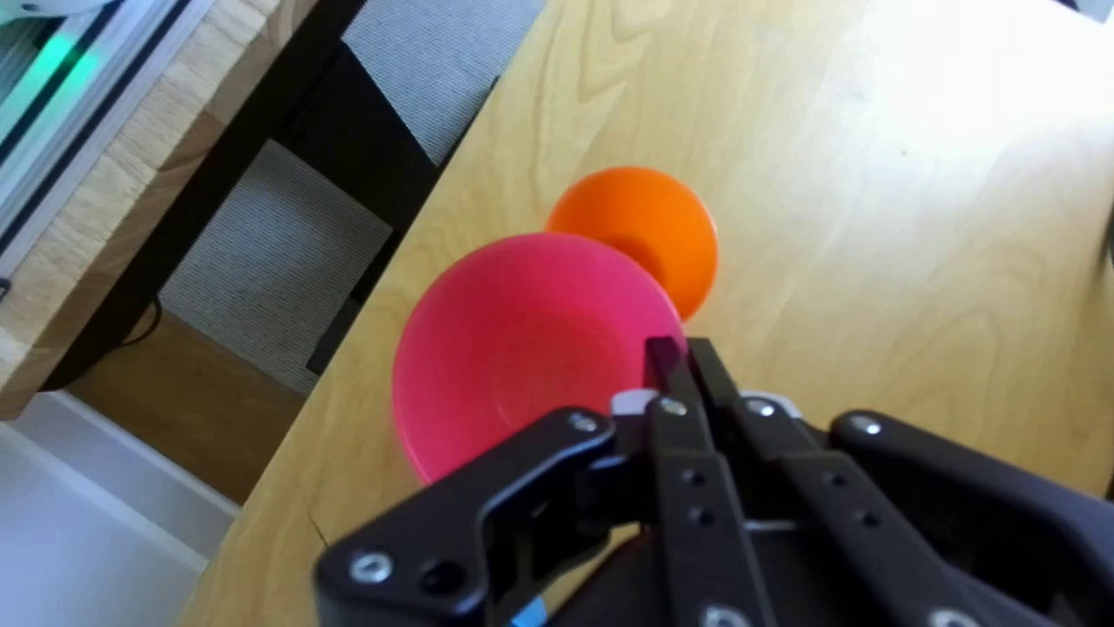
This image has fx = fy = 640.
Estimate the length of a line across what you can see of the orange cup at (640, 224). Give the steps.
Real size ≈ 7.3 cm
Edges: (576, 182), (716, 273)
Size in the image = √((716 − 576)² + (273 − 182)²) = 167 px
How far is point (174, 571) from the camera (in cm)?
92.9
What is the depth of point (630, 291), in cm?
17.4
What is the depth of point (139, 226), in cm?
42.2
